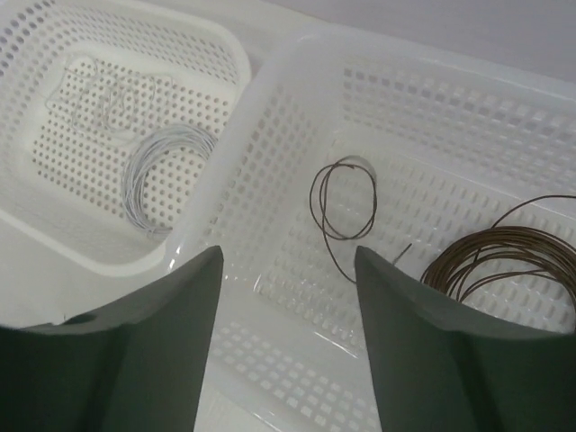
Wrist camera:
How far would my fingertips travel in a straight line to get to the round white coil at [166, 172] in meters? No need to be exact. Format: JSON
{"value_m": 0.28}
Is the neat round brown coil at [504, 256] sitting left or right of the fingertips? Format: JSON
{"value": "right"}
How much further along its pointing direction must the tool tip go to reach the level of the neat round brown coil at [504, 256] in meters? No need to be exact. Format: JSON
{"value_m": 0.08}
